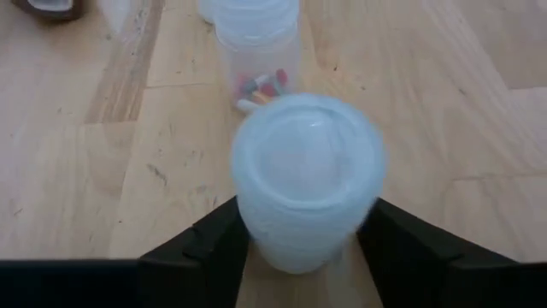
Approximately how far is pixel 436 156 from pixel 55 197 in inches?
6.41

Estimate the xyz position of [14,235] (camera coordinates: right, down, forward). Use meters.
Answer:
(-0.103, 0.031, 0.109)

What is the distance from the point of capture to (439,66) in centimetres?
14.3

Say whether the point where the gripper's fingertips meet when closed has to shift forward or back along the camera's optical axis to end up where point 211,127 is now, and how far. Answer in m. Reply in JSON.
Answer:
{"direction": "forward", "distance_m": 0.021}

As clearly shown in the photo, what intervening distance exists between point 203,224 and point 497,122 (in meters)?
0.134

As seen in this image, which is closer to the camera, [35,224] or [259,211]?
[259,211]

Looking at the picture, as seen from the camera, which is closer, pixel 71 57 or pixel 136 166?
pixel 136 166

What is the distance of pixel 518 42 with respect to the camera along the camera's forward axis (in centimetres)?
14.9

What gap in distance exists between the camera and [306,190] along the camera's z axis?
0.230ft

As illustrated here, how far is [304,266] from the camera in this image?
0.090 m

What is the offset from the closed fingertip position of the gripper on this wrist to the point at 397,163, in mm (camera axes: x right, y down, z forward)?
(41, -15, 8)

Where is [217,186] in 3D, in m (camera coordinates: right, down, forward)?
(-0.024, 0.012, 0.116)

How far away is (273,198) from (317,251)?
0.074ft

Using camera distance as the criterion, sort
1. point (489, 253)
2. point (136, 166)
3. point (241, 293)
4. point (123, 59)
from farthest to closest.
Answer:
point (123, 59) > point (136, 166) > point (241, 293) > point (489, 253)

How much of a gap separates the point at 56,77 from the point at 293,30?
0.136 meters

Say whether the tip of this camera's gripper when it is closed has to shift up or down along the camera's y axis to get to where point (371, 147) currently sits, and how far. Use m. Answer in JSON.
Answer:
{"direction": "up", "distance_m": 0.021}

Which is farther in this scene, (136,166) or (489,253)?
(136,166)

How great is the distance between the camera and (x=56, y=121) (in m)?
0.136

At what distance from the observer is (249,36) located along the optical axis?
9.6 cm

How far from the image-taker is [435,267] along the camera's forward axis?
0.060m

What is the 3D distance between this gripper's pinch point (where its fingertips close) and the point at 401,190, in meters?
0.041

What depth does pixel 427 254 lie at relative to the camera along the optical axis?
0.206 ft

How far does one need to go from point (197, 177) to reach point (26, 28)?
0.537ft

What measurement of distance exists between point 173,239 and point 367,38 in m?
0.146

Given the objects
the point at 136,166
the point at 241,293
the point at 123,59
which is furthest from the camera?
the point at 123,59

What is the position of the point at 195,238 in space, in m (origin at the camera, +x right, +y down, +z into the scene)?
(-0.019, 0.020, 0.068)

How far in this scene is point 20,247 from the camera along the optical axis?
0.350 ft
